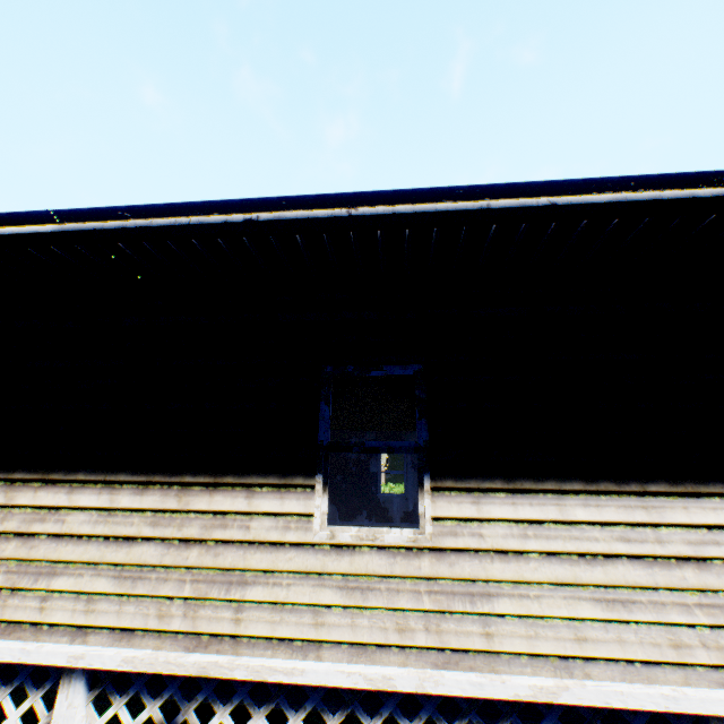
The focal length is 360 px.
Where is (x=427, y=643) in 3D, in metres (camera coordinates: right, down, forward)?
(0.52, 2.23, 2.87)

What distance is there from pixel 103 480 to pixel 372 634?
2.88 m

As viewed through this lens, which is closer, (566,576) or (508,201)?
(508,201)

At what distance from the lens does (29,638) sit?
10.4 feet

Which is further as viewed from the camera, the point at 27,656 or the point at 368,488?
the point at 368,488

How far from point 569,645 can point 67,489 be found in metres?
4.64

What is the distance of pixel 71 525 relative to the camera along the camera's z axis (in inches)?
135

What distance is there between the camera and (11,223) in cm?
300

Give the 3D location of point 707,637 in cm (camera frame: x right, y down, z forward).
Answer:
(259, 207, 271)

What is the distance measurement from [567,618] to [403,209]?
3.40 m

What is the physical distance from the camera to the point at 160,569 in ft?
10.6

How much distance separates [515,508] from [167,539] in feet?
10.2

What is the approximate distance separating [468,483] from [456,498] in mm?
170

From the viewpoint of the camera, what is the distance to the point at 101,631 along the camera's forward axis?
3125 mm

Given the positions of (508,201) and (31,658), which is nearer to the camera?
(508,201)

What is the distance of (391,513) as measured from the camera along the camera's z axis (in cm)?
1242

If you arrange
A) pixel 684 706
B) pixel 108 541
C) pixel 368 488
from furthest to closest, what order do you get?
pixel 368 488 > pixel 108 541 > pixel 684 706

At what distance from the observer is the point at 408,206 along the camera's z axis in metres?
2.70

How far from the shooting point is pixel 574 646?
109 inches

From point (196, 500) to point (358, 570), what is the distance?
1.62 meters

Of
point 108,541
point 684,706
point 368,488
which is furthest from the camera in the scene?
point 368,488

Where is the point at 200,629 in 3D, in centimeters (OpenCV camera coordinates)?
(-136, 226, 306)

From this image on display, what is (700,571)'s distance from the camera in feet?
9.33
